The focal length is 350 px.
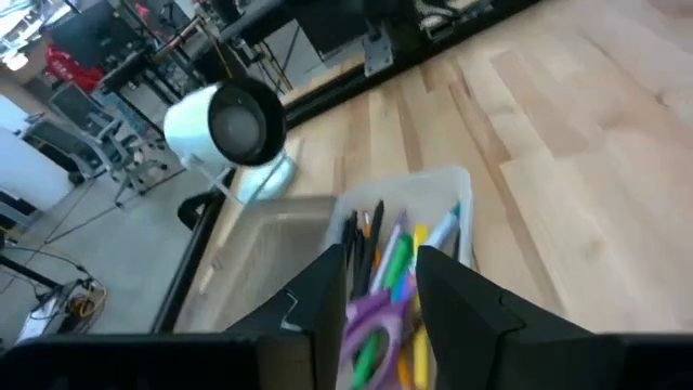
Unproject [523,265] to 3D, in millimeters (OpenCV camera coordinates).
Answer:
(130, 50, 260)

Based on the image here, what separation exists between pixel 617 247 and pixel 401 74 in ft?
1.369

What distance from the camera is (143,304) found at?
2.318 meters

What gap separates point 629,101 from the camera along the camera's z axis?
1.011 feet

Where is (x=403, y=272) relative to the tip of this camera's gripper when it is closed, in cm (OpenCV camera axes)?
(3.5, 4.2, 18.2)

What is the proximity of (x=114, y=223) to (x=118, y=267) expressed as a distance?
37.13 inches

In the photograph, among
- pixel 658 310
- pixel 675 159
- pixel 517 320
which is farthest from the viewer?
pixel 675 159

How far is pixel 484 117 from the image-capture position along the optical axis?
39.4cm

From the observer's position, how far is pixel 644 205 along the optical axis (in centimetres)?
24.4

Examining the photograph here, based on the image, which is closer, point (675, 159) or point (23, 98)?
point (675, 159)

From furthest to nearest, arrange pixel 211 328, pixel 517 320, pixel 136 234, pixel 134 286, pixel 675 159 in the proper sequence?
pixel 136 234 > pixel 134 286 > pixel 211 328 > pixel 675 159 > pixel 517 320

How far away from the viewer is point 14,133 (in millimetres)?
4091

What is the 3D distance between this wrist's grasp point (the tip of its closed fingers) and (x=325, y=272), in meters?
0.030

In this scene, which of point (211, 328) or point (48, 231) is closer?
point (211, 328)

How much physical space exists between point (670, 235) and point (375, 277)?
8.11 inches

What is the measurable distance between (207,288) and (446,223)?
0.286 meters

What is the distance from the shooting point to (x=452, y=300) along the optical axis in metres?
0.077

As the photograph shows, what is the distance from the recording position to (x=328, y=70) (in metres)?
0.702

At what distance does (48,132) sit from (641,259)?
471.4cm

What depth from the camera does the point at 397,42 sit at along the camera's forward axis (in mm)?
543

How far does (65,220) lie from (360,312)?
523.6 centimetres

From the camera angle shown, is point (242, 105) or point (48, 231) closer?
point (242, 105)

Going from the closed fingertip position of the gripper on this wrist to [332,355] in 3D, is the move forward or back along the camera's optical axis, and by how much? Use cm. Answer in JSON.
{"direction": "back", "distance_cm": 3.2}

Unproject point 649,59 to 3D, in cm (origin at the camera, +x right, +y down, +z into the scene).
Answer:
(28.4, -13.2, 32.9)

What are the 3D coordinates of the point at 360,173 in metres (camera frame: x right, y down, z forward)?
(0.013, -0.031, 0.444)

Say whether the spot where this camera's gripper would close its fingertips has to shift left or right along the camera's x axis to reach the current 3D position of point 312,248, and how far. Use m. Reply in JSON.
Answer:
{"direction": "left", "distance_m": 0.051}

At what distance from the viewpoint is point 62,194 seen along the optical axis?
4.491 m
